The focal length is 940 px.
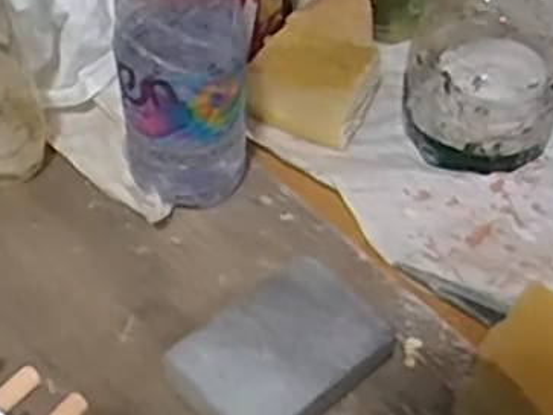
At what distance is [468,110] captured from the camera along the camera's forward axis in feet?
1.81

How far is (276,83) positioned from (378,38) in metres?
0.12

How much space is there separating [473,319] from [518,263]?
0.06 m

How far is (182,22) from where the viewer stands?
0.46 m

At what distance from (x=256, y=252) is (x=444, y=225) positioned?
0.381 ft

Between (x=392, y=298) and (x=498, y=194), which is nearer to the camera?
(x=392, y=298)

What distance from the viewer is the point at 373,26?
2.131 feet

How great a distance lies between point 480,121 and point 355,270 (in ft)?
0.39

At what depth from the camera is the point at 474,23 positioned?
0.61 metres

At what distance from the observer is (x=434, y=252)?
0.56m

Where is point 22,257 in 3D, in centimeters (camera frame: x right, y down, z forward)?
(-14.7, 2.9, 54.2)

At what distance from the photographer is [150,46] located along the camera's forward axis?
18.52 inches

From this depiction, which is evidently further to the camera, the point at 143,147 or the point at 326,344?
the point at 143,147

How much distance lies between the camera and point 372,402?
478mm

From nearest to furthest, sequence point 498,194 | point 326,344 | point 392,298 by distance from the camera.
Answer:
point 326,344, point 392,298, point 498,194

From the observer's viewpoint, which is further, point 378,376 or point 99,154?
point 99,154

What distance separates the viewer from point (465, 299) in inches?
20.63

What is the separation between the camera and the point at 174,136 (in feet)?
1.66

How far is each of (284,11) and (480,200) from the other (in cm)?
19.0

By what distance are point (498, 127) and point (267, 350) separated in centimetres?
20.2

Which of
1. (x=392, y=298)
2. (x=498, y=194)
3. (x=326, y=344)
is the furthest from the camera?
(x=498, y=194)

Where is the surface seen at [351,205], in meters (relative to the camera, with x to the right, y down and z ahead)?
(0.045, -0.001, 0.566)

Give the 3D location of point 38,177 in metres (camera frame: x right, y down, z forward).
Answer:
(-0.146, -0.018, 0.579)
